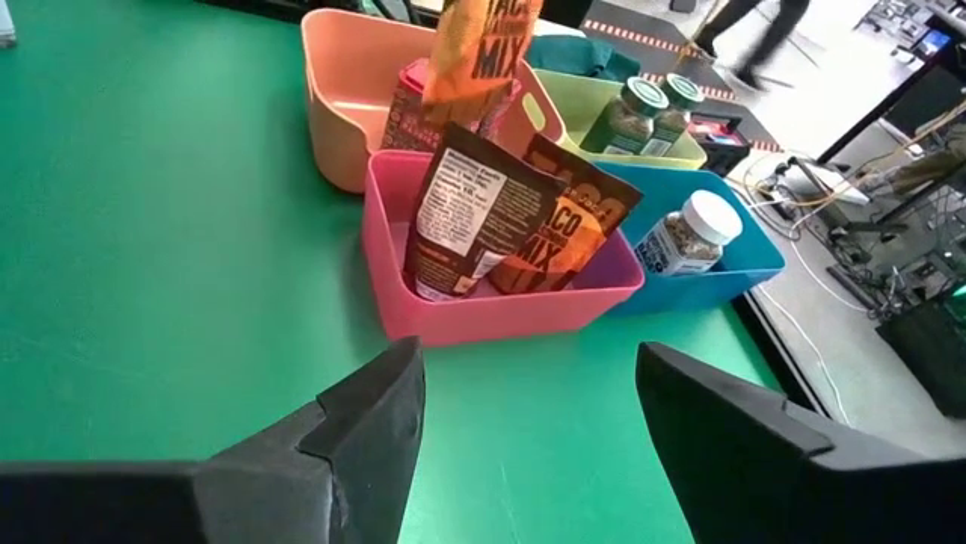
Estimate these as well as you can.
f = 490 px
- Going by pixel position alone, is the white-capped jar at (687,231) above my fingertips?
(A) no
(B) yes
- B
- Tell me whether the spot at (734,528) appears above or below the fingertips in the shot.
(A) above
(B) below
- B
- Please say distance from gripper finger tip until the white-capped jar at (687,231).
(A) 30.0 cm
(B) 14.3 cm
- A
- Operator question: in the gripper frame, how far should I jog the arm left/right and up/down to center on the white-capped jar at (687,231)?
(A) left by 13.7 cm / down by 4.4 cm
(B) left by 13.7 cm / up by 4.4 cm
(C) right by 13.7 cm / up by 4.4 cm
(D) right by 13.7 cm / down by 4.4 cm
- D
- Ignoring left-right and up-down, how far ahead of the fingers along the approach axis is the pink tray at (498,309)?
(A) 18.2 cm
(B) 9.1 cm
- A
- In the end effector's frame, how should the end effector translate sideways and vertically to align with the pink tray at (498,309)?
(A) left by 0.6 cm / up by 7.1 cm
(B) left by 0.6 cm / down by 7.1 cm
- B
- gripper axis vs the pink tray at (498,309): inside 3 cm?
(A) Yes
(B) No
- B
